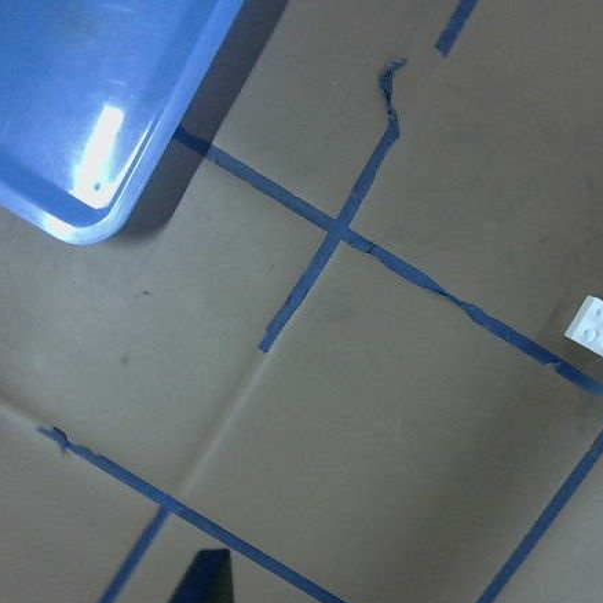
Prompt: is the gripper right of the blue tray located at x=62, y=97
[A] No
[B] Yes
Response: B

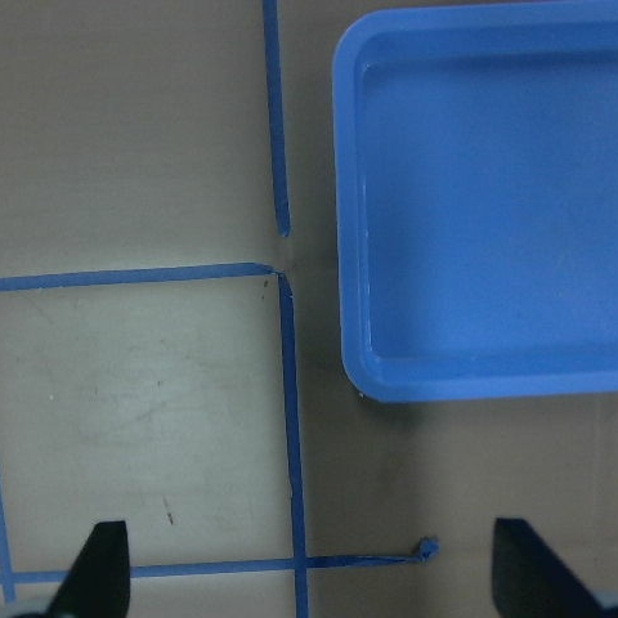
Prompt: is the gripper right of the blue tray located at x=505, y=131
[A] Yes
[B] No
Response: B

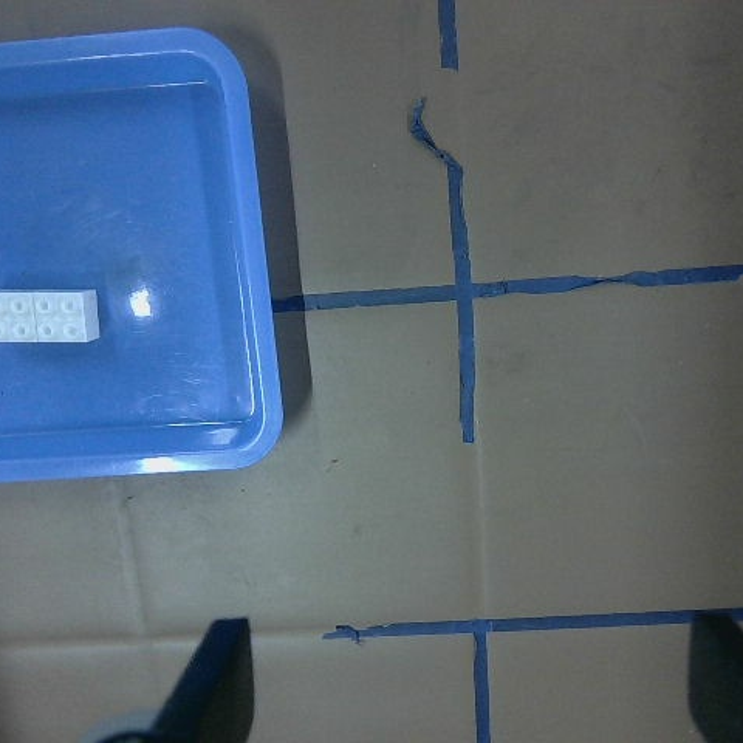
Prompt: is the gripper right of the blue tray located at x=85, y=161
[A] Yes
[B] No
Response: A

